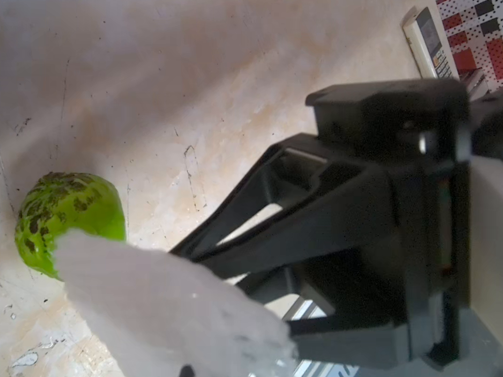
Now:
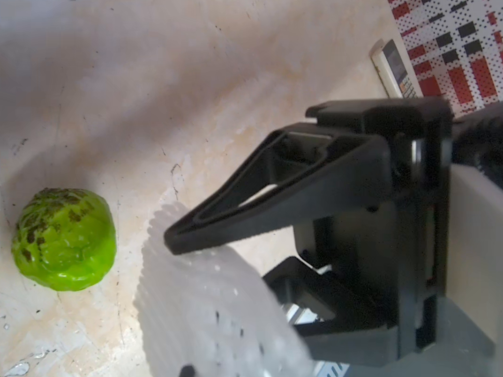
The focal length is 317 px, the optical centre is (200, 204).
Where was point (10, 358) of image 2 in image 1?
[17, 348]
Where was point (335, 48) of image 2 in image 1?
[364, 18]
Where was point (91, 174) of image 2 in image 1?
[98, 157]
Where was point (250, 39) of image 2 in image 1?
[271, 7]
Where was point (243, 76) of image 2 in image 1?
[263, 48]
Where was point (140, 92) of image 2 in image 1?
[151, 66]
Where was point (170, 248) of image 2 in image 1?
moved
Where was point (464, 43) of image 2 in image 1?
out of view
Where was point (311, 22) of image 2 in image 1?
out of view
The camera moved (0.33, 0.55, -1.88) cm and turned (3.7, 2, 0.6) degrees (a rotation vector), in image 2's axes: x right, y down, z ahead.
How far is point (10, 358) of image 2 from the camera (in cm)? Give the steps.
Match in image 1: (17, 348)
Lens distortion: small, but non-square pixels can throw off triangulation
Estimated depth ≈ 23.7 cm
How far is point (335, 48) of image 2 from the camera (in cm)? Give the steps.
Match in image 1: (364, 18)
Lens distortion: small, but non-square pixels can throw off triangulation
Estimated depth ≈ 44.7 cm
